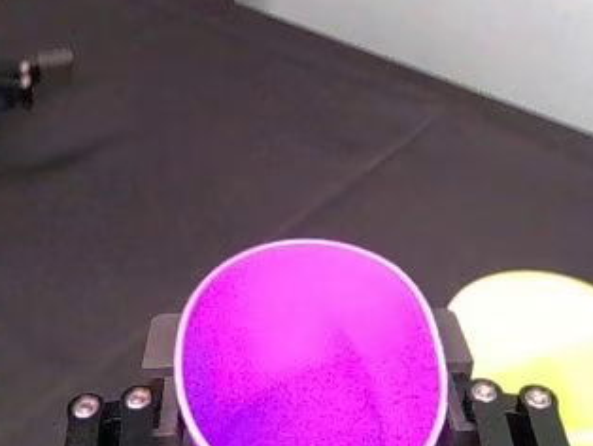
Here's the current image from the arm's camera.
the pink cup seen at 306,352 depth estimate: 0.19 m
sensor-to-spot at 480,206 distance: 0.43 m
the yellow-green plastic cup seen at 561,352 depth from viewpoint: 0.23 m
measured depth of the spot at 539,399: 0.16 m
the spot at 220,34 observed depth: 0.61 m
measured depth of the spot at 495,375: 0.23 m
